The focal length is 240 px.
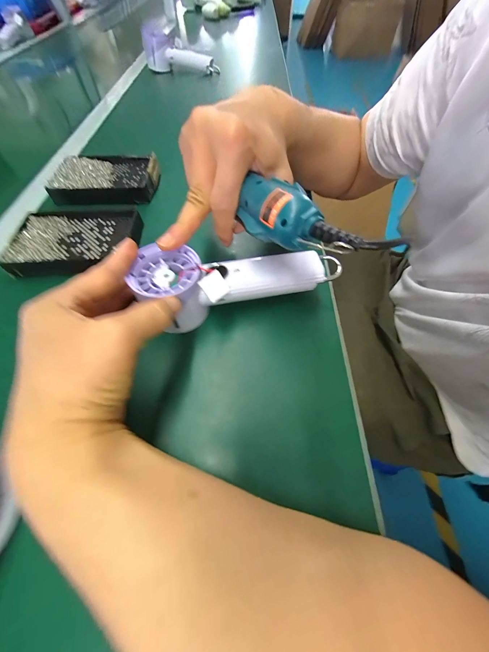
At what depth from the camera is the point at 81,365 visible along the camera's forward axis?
0.120 m

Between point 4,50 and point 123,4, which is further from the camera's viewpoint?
point 123,4

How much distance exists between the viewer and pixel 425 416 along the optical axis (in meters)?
0.319

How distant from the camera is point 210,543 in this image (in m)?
0.108

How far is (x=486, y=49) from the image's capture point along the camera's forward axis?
0.185 metres

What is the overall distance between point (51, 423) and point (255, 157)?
22.2 centimetres

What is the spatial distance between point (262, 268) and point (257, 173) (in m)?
0.079

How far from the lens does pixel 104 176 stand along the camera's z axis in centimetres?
35.5

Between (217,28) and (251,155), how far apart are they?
126.8 centimetres

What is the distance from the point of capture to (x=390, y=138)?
0.945ft

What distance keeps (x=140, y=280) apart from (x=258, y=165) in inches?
5.50

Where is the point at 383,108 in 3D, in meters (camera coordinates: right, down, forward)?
(0.170, -0.266, 0.297)

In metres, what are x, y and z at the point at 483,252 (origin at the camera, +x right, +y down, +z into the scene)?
(0.225, -0.070, 0.229)

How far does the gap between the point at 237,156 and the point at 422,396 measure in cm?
36.0

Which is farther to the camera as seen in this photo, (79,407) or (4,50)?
(4,50)

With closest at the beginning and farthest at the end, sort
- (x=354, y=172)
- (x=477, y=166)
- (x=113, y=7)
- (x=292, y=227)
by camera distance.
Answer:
(x=292, y=227), (x=477, y=166), (x=354, y=172), (x=113, y=7)

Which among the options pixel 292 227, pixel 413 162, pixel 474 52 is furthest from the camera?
pixel 413 162

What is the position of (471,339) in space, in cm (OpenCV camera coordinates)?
(21.5, 1.2, 23.0)

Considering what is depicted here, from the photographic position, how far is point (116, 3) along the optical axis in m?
1.281

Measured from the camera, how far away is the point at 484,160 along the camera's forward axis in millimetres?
222

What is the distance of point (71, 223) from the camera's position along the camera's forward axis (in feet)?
0.991

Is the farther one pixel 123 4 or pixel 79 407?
pixel 123 4

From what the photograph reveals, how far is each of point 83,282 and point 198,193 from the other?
0.380 ft
